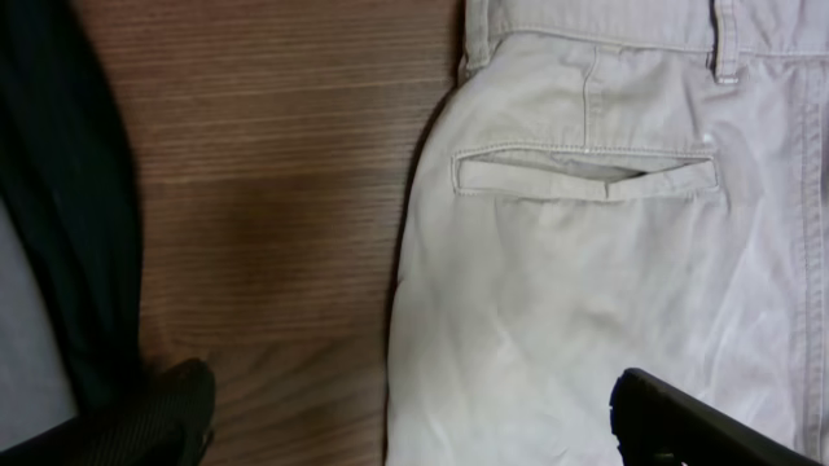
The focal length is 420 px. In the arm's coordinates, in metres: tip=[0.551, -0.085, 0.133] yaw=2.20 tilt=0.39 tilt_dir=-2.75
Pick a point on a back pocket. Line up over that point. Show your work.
Back pocket: at (534, 174)
Going straight down, the gripper lands at: (391, 276)
Error right in the image ≈ 0.078 m
Error up in the image ≈ 0.057 m
Image right, in the arm's axes = (cos(yaw), sin(yaw)) = (cos(2.20), sin(2.20)) = (-0.589, 0.808)
Image up, in the arm's axes = (-sin(yaw), cos(yaw)) = (-0.808, -0.589)
Move = error right × image right + error up × image up = 0.078 × (-0.589, 0.808) + 0.057 × (-0.808, -0.589) = (-0.092, 0.029) m
Target = tip + move = (0.551, -0.085) + (-0.092, 0.029) = (0.459, -0.056) m
Distance to move = √((-0.092)² + 0.029²) = 0.096 m
Lined up to begin with (within 0.02 m)? 0.096 ≥ 0.02, so no
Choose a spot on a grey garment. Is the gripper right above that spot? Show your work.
Grey garment: at (35, 390)
Going straight down, the gripper lands at: (391, 276)
Error right in the image ≈ -0.158 m
Error up in the image ≈ -0.042 m
Image right, in the arm's axes = (cos(yaw), sin(yaw)) = (cos(2.20), sin(2.20)) = (-0.589, 0.808)
Image up, in the arm's axes = (-sin(yaw), cos(yaw)) = (-0.808, -0.589)
Move = error right × image right + error up × image up = -0.158 × (-0.589, 0.808) + (-0.042) × (-0.808, -0.589) = (0.127, -0.103) m
Target = tip + move = (0.551, -0.085) + (0.127, -0.103) = (0.678, -0.188) m
Distance to move = √(0.127² + (-0.103)²) = 0.164 m
Lined up (within 0.02 m)? 0.164 ≥ 0.02, so no
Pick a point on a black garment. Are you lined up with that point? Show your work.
Black garment: at (68, 183)
Going straight down, the gripper lands at: (391, 276)
Error right in the image ≈ -0.146 m
Error up in the image ≈ 0.049 m
Image right, in the arm's axes = (cos(yaw), sin(yaw)) = (cos(2.20), sin(2.20)) = (-0.589, 0.808)
Image up, in the arm's axes = (-sin(yaw), cos(yaw)) = (-0.808, -0.589)
Move = error right × image right + error up × image up = -0.146 × (-0.589, 0.808) + 0.049 × (-0.808, -0.589) = (0.046, -0.147) m
Target = tip + move = (0.551, -0.085) + (0.046, -0.147) = (0.597, -0.232) m
Distance to move = √(0.046² + (-0.147)²) = 0.154 m
Lined up (within 0.02 m)? 0.154 ≥ 0.02, so no
